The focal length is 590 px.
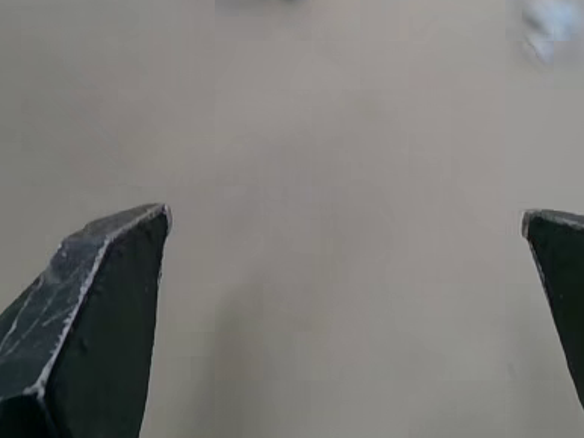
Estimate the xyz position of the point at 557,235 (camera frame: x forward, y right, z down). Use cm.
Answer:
(9.2, 4.2, 0.3)

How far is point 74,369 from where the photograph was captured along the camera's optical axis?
0.065m

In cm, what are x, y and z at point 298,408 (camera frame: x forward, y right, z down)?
(11.5, 0.1, 3.5)

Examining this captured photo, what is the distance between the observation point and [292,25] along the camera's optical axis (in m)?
0.184

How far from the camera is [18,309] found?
2.66 inches

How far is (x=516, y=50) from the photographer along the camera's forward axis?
0.637 ft

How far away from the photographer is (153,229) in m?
0.096

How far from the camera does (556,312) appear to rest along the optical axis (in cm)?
9.5

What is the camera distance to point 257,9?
0.608 feet

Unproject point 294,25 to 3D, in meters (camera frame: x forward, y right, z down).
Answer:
(0.184, 0.001, -0.062)

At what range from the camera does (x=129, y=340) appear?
81 mm

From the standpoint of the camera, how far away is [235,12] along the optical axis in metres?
0.183
